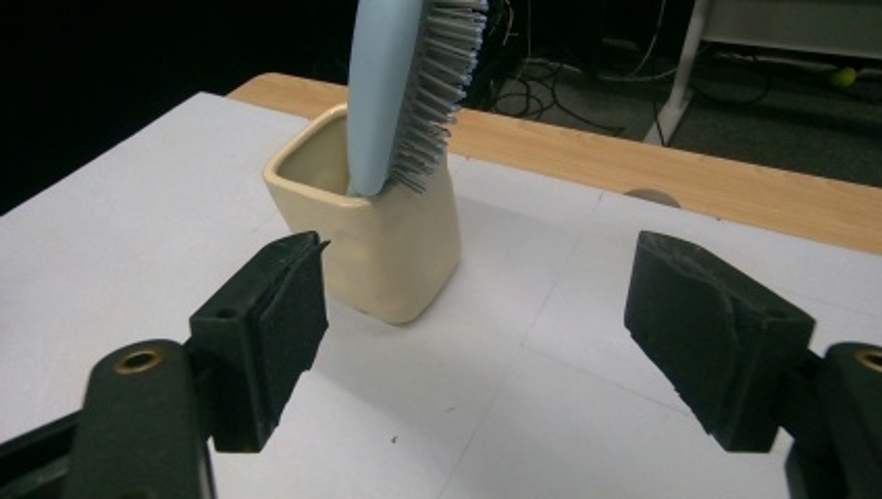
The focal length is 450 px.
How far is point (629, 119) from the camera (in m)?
1.496
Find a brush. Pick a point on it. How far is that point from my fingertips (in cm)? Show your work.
Where the fingertips would meet: pixel (475, 275), depth ≈ 11.2 cm
Brush: pixel (417, 36), depth ≈ 13.8 cm
Forward = object depth − fingertip depth = 13.8 − 11.2 = 2.6 cm
Right of the fingertips ≈ -1.6 cm
Down from the fingertips ≈ -7.2 cm
Distance = √(forward² + right² + down²) = √(2.6² + (-1.6)² + (-7.2)²) = 7.8 cm
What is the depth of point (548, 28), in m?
1.704
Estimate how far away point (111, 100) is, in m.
1.066
